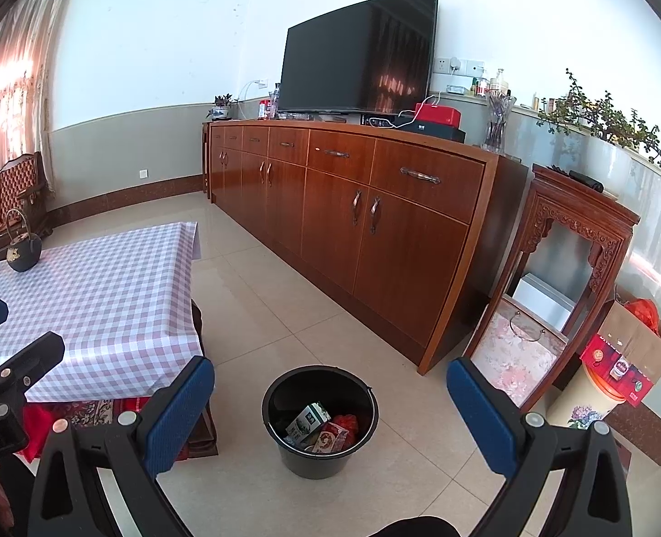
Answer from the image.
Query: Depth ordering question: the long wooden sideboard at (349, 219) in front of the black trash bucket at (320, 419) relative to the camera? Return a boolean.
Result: false
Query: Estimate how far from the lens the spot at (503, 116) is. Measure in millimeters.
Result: 740
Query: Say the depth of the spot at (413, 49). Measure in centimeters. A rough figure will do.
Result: 87
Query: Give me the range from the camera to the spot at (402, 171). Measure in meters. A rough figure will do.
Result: 0.81
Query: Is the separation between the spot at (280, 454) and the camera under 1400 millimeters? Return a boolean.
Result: true
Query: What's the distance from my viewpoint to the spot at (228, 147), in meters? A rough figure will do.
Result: 1.85
